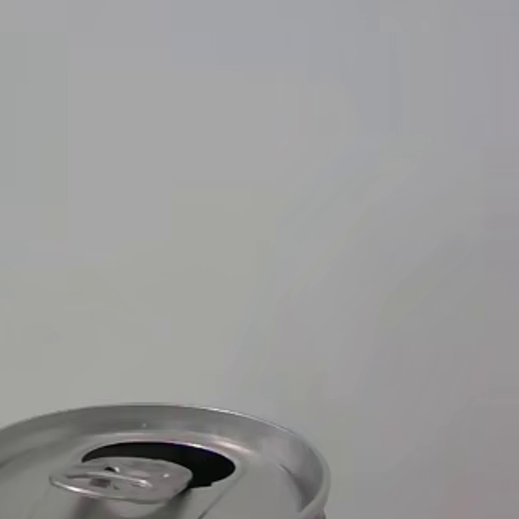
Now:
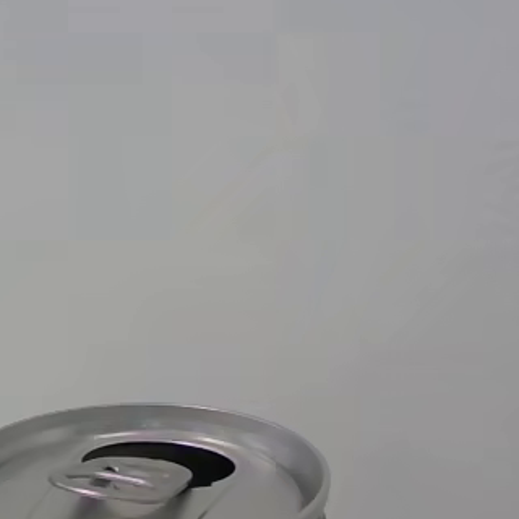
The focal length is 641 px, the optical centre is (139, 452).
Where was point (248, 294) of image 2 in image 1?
[300, 281]
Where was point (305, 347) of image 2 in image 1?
[328, 306]
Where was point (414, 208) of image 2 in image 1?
[372, 237]
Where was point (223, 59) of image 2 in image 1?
[286, 170]
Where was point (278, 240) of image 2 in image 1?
[313, 254]
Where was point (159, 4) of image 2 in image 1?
[256, 144]
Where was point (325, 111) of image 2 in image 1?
[332, 194]
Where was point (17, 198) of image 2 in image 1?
[176, 237]
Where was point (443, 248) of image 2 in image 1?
[385, 254]
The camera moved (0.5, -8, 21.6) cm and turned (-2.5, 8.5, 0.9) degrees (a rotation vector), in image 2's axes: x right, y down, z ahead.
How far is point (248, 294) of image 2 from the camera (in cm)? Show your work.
In image 1: (300, 281)
Lens distortion: small
Without the rotation = (300, 281) rotated by (2.5, -8.5, -0.9) degrees = (200, 254)
Parallax in x = 200 - 248 = -48 px
Pixels from centre = 200 - 139 = 61 px
Depth = (focal length * move right - pixels from centre * move ahead) / parallax = (641 * 0.5 - 61 * 21.6) / (-48) = (320.5 - 1317.6) / (-48) = -997.1 / (-48) = 20.8 cm
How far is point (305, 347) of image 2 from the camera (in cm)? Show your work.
In image 1: (328, 306)
Lens distortion: small
Without the rotation = (328, 306) rotated by (2.5, -8.5, -0.9) degrees = (227, 279)
Parallax in x = 227 - 305 = -78 px
Pixels from centre = 227 - 139 = 88 px
Depth = (focal length * move right - pixels from centre * move ahead) / parallax = (641 * 0.5 - 88 * 21.6) / (-78) = (320.5 - 1900.8) / (-78) = -1580.3 / (-78) = 20.3 cm
